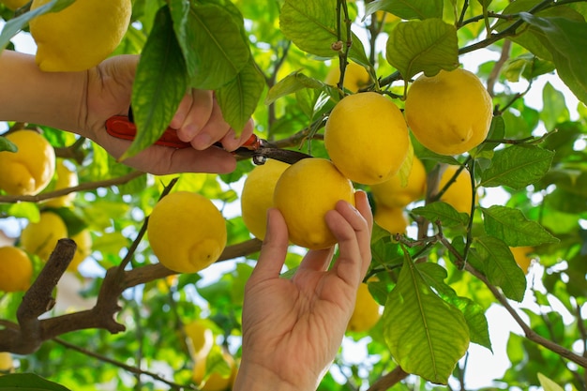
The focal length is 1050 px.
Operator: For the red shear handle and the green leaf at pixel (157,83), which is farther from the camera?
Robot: the red shear handle
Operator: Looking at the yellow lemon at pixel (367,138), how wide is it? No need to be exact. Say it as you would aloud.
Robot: seven centimetres
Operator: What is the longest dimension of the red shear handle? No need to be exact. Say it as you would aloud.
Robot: thirteen centimetres
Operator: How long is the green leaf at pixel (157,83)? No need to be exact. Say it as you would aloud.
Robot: nine centimetres
